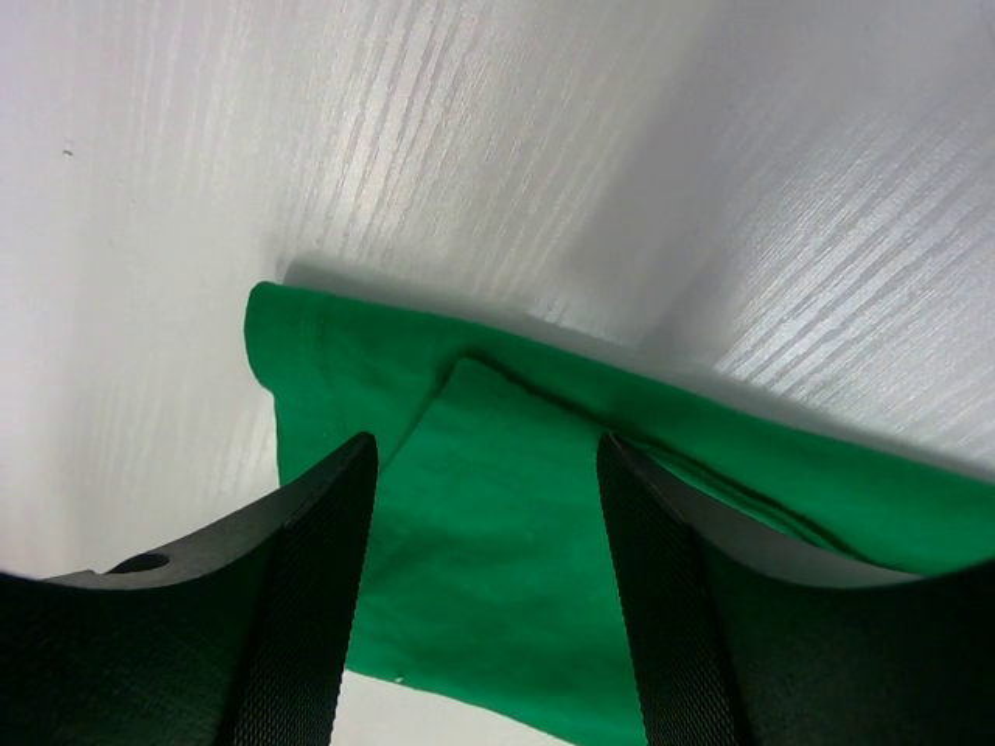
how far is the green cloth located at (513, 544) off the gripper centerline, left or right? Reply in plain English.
That's 0.8 centimeters to the right.
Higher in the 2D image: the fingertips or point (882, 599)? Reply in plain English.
In the 2D image, the fingertips appear higher than point (882, 599).
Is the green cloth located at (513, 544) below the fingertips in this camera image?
Yes.
